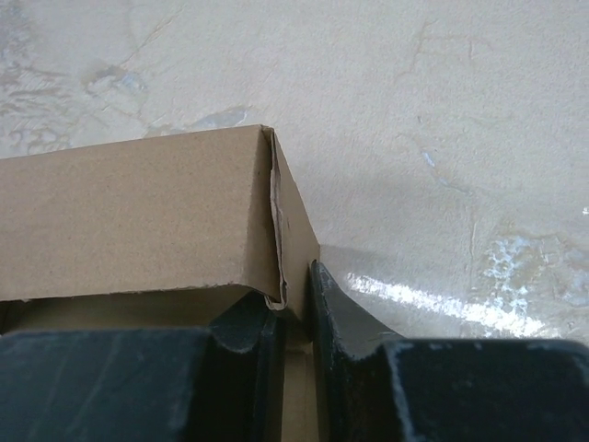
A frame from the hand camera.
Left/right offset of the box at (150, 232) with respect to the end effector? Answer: left: 1.5 inches
